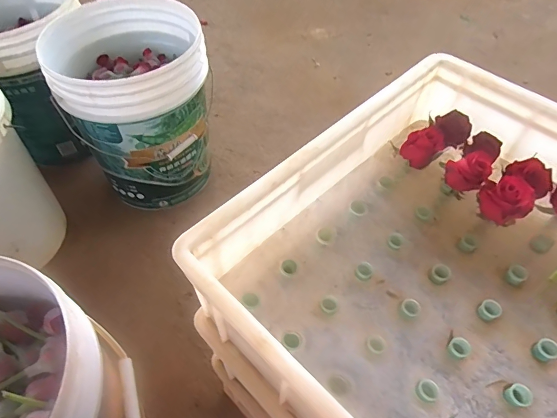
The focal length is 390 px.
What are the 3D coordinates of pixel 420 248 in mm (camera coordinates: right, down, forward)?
(159, 45, 456)

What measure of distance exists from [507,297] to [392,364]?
15.3 cm

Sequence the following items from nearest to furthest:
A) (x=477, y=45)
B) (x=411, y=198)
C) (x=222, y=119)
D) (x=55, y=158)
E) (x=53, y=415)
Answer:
(x=53, y=415) → (x=411, y=198) → (x=55, y=158) → (x=222, y=119) → (x=477, y=45)

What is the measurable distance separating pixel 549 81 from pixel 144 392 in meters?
1.442

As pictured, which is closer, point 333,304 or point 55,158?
point 333,304

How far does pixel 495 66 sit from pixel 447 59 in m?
1.022

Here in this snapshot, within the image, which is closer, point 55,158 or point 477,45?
point 55,158

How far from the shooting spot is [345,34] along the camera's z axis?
4.871 feet

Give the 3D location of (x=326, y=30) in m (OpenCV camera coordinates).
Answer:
(0.176, -0.665, 1.519)

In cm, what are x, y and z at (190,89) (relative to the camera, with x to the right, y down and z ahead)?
(-17.2, -23.1, 76.5)

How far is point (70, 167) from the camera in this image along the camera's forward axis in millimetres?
1006

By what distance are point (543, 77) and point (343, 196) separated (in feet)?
3.946

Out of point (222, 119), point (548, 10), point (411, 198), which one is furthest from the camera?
point (548, 10)

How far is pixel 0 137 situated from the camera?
2.064 ft

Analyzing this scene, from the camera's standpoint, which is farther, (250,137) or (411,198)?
(250,137)

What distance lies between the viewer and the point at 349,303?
40.9 cm

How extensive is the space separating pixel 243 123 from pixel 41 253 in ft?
2.079

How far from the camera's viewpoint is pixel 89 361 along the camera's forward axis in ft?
1.364

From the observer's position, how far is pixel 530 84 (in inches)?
49.64

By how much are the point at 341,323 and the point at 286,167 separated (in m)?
0.164

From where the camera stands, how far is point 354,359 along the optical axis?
370 millimetres

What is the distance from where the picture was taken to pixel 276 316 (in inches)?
15.26

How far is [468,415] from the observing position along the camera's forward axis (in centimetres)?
35.0
